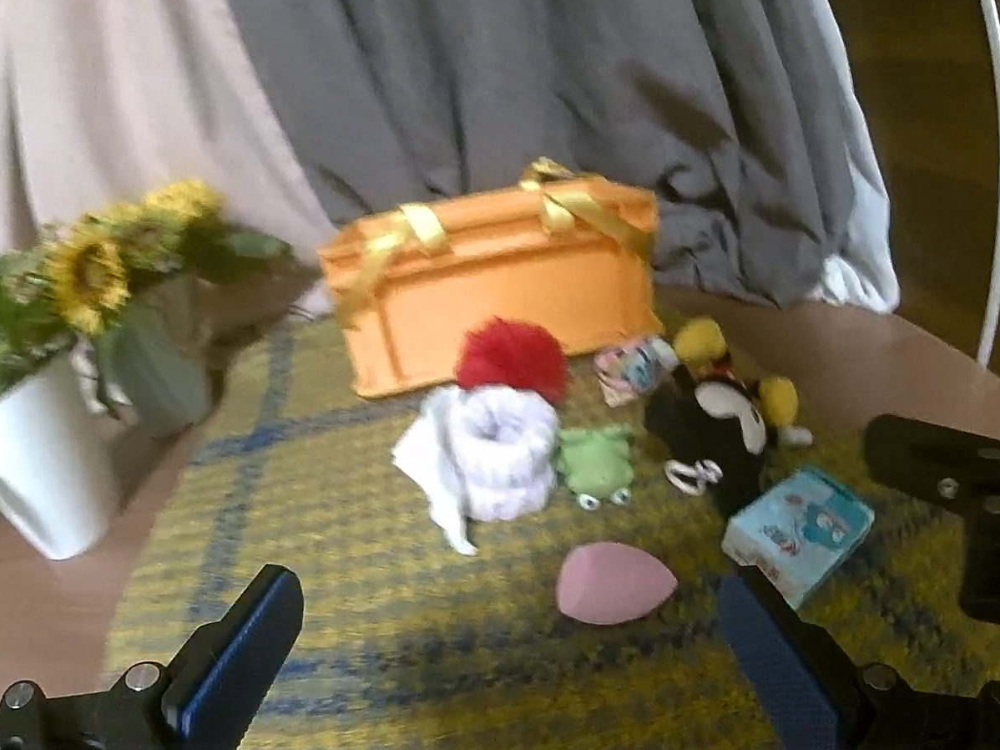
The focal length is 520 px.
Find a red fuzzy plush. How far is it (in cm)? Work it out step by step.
Position in the image: (517, 355)
Opposite edges: (462, 350), (567, 368)
Size in pixels = √((567 - 462)² + (368 - 350)²) = 107 px
Real size ≈ 7.5 cm
Depth = focal length × real size / size in pixels = 520 × 7.5 / 107 = 36.4 cm
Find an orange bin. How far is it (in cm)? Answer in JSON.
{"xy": [559, 256], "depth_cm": 41.7}
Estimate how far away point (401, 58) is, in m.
0.468
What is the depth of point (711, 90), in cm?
45.2
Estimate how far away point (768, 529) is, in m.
0.213
